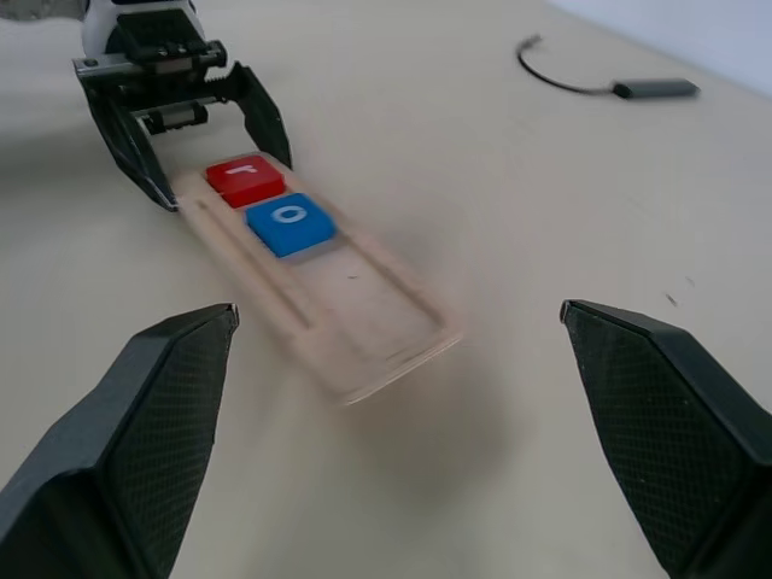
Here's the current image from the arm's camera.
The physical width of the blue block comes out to 32 millimetres.
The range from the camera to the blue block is 208 millimetres.
